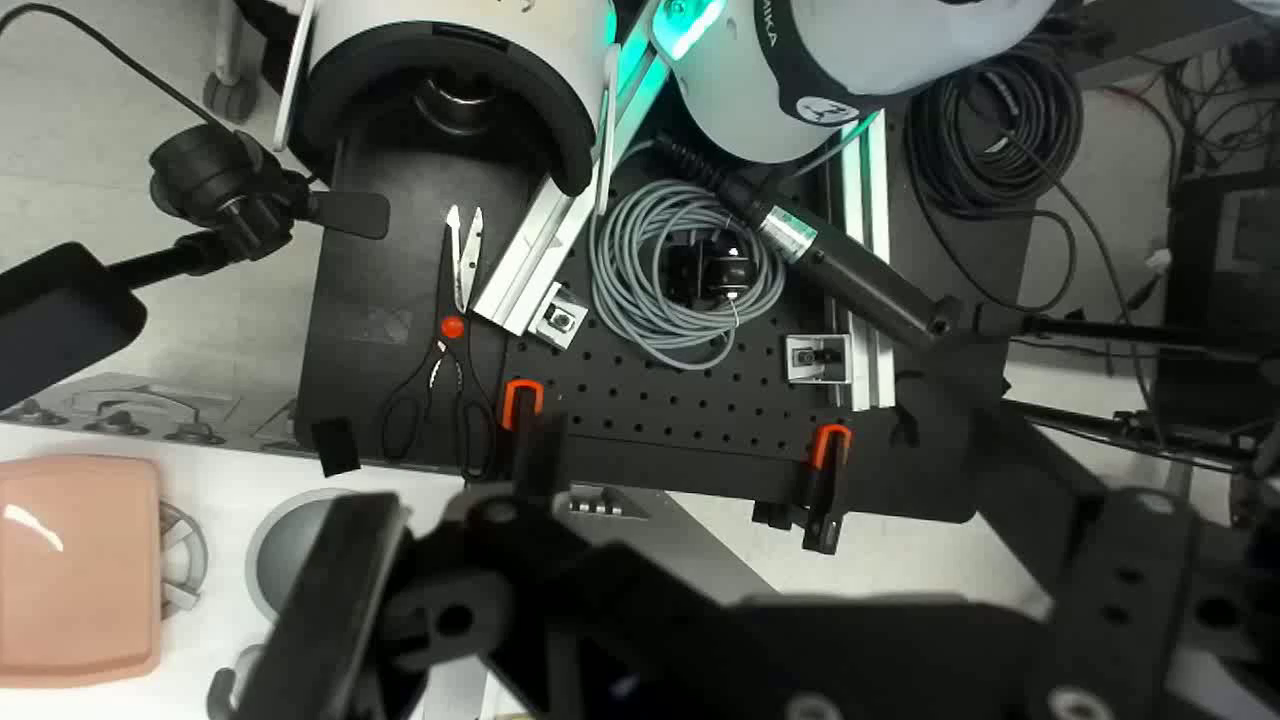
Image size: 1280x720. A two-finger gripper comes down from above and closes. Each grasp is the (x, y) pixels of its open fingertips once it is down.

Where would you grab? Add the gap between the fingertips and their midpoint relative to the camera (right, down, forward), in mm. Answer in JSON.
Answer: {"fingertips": [[802, 483], [847, 490]], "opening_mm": 43, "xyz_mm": [160, 109, 628]}

